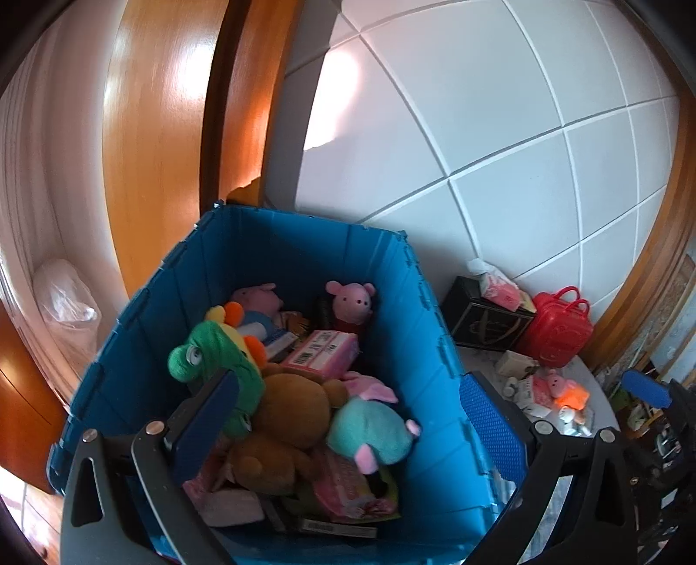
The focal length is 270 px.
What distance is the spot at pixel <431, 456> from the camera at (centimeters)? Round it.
~27 cm
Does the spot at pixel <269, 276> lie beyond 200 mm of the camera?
Yes
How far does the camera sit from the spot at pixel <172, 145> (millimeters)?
~384 mm
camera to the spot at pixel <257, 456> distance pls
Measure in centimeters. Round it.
~26 cm
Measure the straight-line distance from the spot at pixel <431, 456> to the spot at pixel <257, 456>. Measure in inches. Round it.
~8 in
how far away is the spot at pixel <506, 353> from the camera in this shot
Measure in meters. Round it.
~0.69 m
